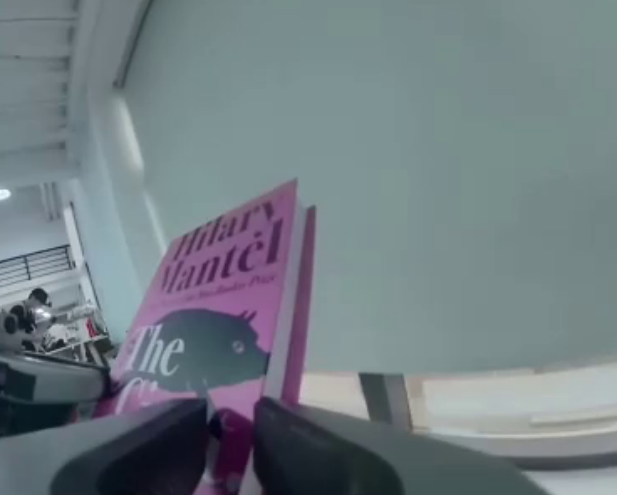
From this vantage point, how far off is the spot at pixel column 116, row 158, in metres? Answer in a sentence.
The spot at pixel column 116, row 158 appears at a camera distance of 1.124 metres.
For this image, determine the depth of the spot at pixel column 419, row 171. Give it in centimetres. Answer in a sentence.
The z-distance from the camera to the spot at pixel column 419, row 171 is 48.3 centimetres.
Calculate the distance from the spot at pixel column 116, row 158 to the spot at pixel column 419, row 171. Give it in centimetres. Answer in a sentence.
The distance of the spot at pixel column 116, row 158 from the spot at pixel column 419, row 171 is about 146.2 centimetres.
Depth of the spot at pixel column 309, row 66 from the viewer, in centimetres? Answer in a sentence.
The range from the camera to the spot at pixel column 309, row 66 is 55.9 centimetres.
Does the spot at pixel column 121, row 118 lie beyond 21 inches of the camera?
yes
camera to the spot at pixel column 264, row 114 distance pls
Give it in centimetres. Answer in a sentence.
The spot at pixel column 264, row 114 lies at roughly 66.7 centimetres from the camera.
